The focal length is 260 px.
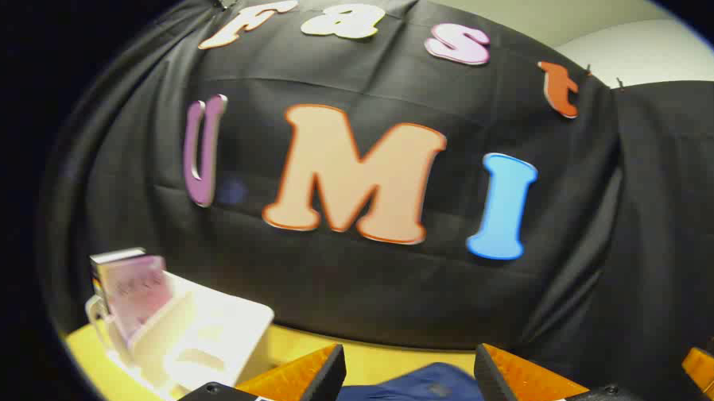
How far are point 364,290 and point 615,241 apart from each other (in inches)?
26.28

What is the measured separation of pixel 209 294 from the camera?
0.418 metres

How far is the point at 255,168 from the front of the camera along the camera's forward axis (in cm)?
56.3

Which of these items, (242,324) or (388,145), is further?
(388,145)

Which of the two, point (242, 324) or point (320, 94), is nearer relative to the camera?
point (242, 324)

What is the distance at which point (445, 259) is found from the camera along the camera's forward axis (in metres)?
0.531

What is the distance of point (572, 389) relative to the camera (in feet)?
0.142

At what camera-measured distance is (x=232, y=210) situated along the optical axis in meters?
0.584

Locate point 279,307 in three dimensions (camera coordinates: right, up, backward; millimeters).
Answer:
(-222, -309, -605)

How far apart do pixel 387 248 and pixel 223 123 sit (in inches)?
21.70

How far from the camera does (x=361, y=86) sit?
1.786 feet

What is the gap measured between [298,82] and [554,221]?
714 mm

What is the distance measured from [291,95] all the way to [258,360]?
0.599 m

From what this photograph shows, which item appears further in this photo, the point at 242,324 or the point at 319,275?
the point at 319,275

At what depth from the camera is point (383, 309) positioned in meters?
0.562

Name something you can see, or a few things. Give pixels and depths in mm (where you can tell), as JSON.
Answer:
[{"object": "pink-covered book", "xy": [136, 294]}, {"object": "yellow counter", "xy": [382, 361], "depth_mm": 500}, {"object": "black cloth wall", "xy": [398, 290], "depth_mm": 555}, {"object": "white bookshelf", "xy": [199, 333]}]

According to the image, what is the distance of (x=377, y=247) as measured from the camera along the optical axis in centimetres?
55.5

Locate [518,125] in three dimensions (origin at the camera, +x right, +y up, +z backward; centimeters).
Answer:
(37.4, 22.6, -50.7)
